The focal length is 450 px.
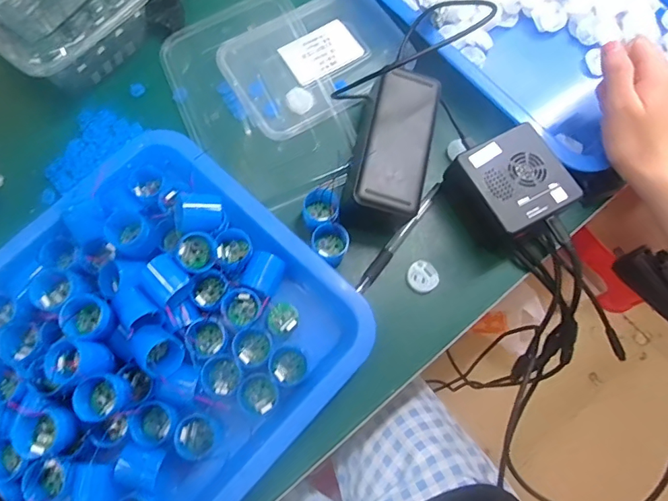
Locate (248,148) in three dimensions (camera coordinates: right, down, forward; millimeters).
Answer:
(-77, -92, 403)

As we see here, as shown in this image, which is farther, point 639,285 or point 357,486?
point 357,486

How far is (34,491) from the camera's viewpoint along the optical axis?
29.5cm

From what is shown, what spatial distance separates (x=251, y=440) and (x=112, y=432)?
0.105 metres

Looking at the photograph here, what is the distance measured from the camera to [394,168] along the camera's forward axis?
14.17 inches

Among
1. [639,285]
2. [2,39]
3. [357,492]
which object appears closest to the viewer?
[2,39]

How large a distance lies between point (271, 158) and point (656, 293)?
1.146 feet

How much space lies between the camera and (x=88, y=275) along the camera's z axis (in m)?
0.341

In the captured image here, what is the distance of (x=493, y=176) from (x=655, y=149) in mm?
121

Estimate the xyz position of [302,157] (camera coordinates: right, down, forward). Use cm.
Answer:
(-2.9, -8.3, 40.2)

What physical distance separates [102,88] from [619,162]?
0.460m

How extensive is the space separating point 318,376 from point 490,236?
0.624 ft

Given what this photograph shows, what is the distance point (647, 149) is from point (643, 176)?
21 millimetres

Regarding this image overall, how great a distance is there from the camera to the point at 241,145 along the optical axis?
15.87 inches

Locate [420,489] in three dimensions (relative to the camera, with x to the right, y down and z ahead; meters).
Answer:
(0.091, 0.255, 0.492)

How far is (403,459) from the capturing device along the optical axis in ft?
1.661

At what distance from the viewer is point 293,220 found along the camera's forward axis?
1.294 ft

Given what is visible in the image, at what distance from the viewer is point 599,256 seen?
3.523 ft

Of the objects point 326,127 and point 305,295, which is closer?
point 305,295

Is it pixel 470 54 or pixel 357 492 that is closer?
pixel 470 54

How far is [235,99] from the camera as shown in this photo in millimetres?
421

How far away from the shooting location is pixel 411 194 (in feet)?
1.172

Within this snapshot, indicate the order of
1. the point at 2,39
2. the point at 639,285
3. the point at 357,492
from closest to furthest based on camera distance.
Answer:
the point at 2,39 < the point at 639,285 < the point at 357,492
